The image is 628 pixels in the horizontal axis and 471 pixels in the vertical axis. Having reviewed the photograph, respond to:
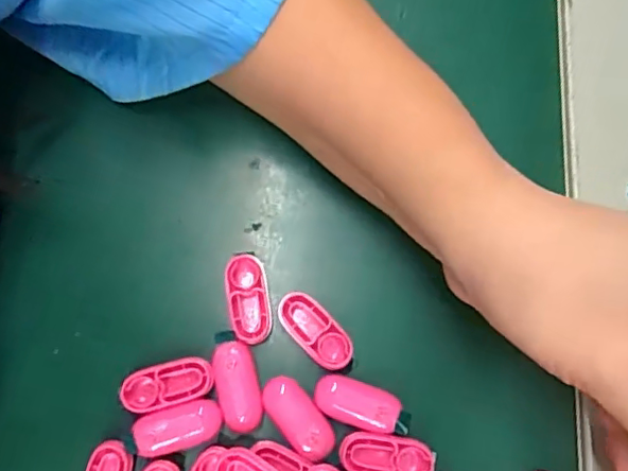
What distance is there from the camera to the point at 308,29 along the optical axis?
0.197 metres

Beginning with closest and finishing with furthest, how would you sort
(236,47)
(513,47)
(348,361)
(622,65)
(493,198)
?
(493,198) → (236,47) → (348,361) → (513,47) → (622,65)

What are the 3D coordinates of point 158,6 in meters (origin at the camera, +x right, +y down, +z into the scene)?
(-0.050, -0.074, 0.193)

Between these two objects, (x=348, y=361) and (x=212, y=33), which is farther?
(x=348, y=361)

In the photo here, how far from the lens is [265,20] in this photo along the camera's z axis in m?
0.199

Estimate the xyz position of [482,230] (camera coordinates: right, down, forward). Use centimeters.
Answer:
(5.1, -0.1, 18.0)

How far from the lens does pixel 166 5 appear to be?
0.631ft

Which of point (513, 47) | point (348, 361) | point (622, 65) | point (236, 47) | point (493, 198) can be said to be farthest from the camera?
point (622, 65)

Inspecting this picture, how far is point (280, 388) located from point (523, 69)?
11.02 inches

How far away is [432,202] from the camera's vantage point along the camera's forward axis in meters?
0.188

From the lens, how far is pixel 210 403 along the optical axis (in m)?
0.224

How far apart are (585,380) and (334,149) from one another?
0.108m

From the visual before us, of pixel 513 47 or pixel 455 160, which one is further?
pixel 513 47

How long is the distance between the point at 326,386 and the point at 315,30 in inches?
5.07

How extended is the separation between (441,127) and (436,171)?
0.046ft

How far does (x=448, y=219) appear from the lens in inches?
7.29

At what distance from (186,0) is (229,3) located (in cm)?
1.4

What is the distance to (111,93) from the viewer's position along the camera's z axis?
24.8 cm

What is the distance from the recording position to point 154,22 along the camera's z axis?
196 millimetres

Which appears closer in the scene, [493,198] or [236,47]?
[493,198]

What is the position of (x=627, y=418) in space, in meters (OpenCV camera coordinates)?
(0.089, 0.052, 0.169)

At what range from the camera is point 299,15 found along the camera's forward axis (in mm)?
198
